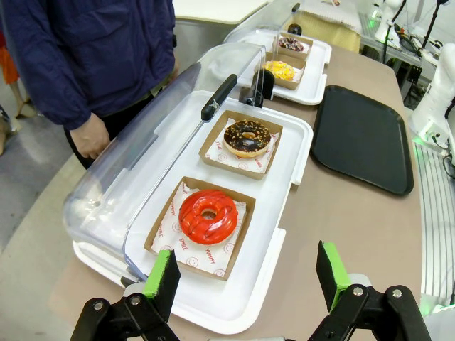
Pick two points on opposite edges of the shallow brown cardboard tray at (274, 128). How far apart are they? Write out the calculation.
True size ~ 13.7 cm
Edges: (209, 133), (274, 154)
Size in the image = sqrt((274 - 209)**2 + (154 - 133)**2) = 68 px
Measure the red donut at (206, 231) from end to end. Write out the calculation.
True size ~ 8.8 cm
Edges: (188, 196), (228, 236)
Size in the image = sqrt((228 - 188)**2 + (236 - 196)**2) = 57 px
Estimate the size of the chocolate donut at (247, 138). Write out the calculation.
True size ~ 9.2 cm
Edges: (224, 138), (270, 138)
Size in the image = 270 - 224 = 46 px
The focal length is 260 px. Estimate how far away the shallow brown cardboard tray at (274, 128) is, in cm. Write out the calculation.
Distance from the camera = focal length * true size / size in the image = 260 * 13.7 / 68 = 52.4 cm
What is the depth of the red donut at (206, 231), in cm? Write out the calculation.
Distance from the camera = focal length * true size / size in the image = 260 * 8.8 / 57 = 40.1 cm
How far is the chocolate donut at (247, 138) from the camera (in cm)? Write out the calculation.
Distance from the camera = focal length * true size / size in the image = 260 * 9.2 / 46 = 52.0 cm
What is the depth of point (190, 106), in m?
0.313
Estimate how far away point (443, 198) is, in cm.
64.1
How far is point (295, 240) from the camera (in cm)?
40.8
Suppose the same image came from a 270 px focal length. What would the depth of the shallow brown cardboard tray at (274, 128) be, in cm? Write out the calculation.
Distance from the camera = focal length * true size / size in the image = 270 * 13.7 / 68 = 54.4 cm
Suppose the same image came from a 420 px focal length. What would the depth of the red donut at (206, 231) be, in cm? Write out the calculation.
Distance from the camera = focal length * true size / size in the image = 420 * 8.8 / 57 = 64.8 cm
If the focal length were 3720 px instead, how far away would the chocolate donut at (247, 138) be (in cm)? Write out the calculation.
Distance from the camera = focal length * true size / size in the image = 3720 * 9.2 / 46 = 744.0 cm
